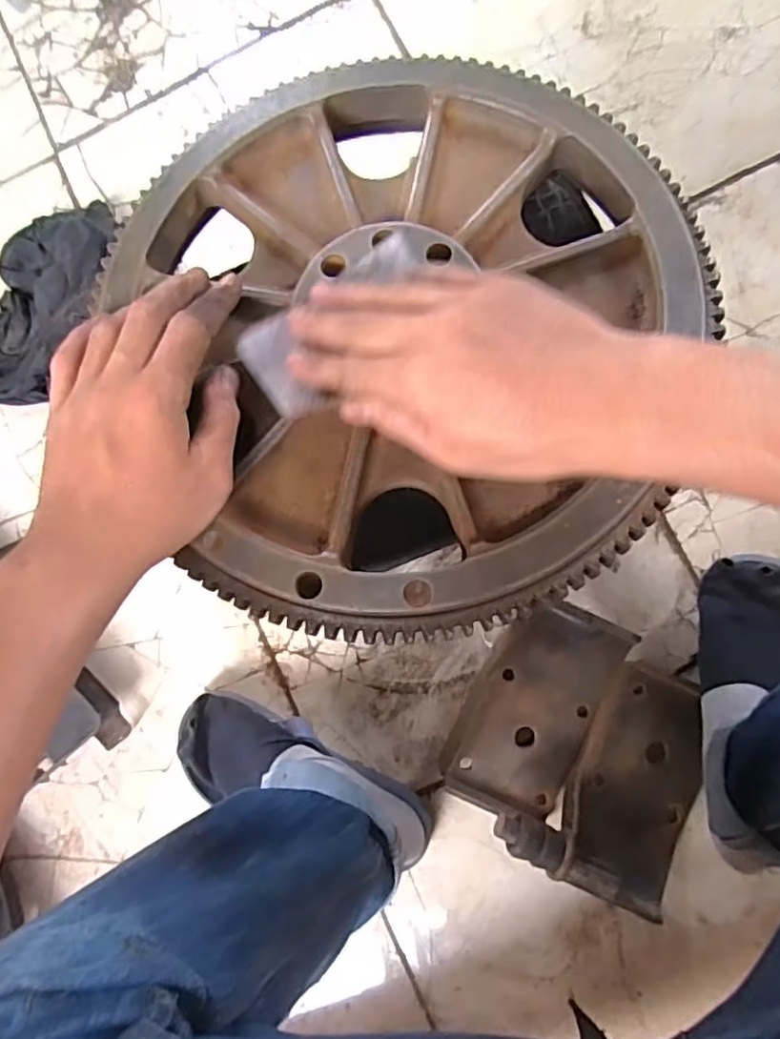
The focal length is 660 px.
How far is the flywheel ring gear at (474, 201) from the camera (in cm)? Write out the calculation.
Endpoints: (92, 307), (722, 307)
True size ≈ 31.6 cm
Size in pixels = 722 − 92 = 630 px
Depth = focal length × true size ÷ size in pixels = 660 × 31.6 ÷ 630 = 33.1 cm
